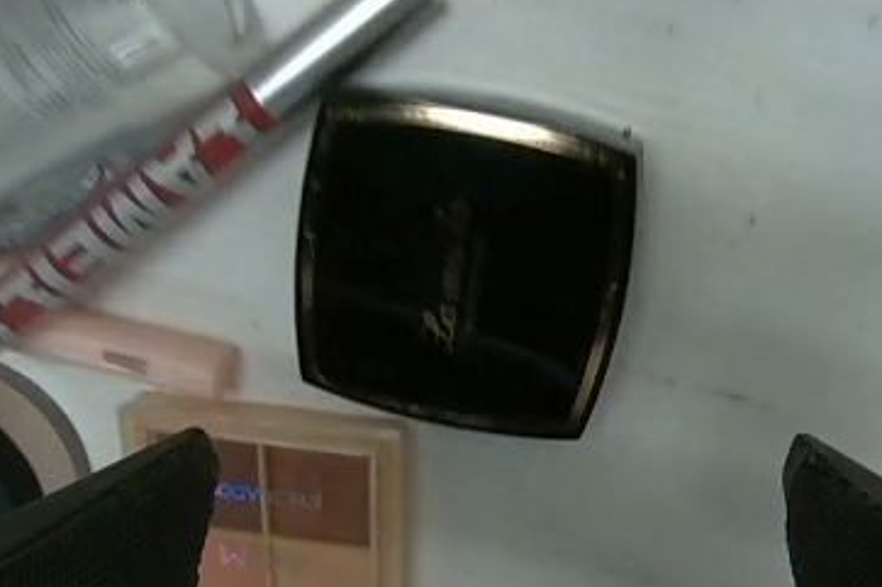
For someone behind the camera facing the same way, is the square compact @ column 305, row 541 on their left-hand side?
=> yes
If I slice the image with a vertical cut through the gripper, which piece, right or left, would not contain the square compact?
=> right
